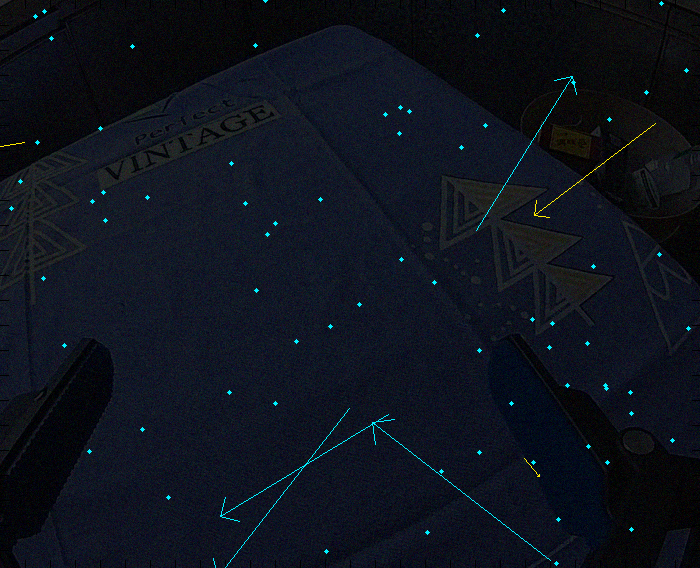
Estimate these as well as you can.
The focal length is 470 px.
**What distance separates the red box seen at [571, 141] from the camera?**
368 mm

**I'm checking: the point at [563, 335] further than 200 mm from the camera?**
Yes

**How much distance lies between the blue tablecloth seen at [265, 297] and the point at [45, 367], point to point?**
156 mm

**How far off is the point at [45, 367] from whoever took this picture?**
261 mm

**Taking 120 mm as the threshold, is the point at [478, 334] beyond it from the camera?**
Yes

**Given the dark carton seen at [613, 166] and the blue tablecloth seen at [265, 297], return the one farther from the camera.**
The dark carton

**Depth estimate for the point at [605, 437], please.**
74 mm

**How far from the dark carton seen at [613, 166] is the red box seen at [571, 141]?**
93 mm

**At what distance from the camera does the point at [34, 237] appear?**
331 mm

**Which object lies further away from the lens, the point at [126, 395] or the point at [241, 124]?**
The point at [241, 124]

